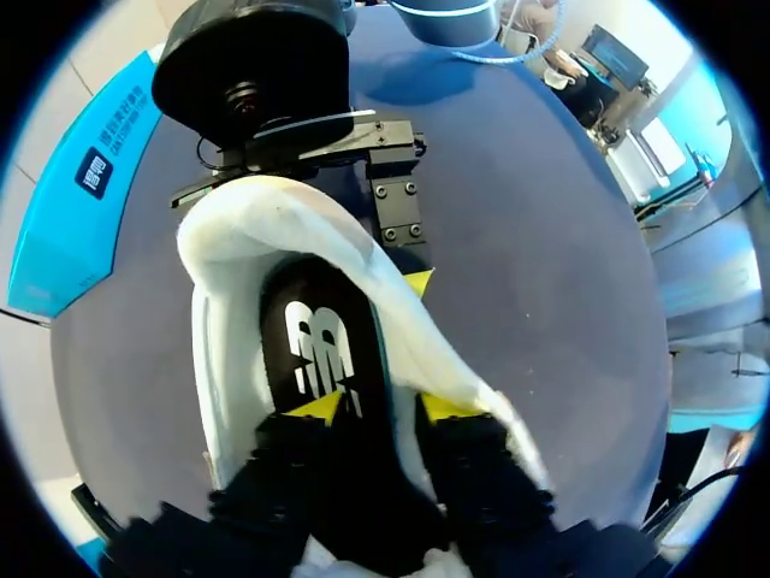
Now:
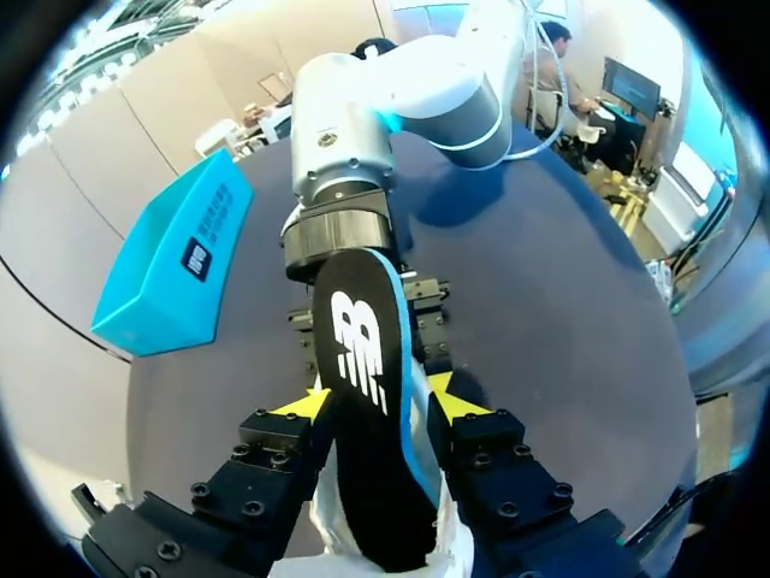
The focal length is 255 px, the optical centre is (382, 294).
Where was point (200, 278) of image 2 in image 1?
[97, 195]
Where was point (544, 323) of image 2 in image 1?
[530, 228]
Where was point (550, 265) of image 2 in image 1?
[532, 167]
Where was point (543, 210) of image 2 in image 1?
[520, 113]
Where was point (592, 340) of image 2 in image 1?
[581, 259]
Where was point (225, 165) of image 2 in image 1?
[142, 65]
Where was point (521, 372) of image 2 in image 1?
[507, 286]
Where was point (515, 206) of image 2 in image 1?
[488, 102]
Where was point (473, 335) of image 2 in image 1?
[443, 231]
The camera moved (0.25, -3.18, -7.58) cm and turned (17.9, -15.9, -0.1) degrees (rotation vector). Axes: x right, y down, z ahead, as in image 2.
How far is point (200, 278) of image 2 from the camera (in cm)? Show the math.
Match in image 1: (97, 195)
Lens distortion: too large to triangulate
Depth ≈ 30.7 cm
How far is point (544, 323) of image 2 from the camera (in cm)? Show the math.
Match in image 1: (530, 228)
Lens distortion: too large to triangulate
Depth ≈ 22.8 cm
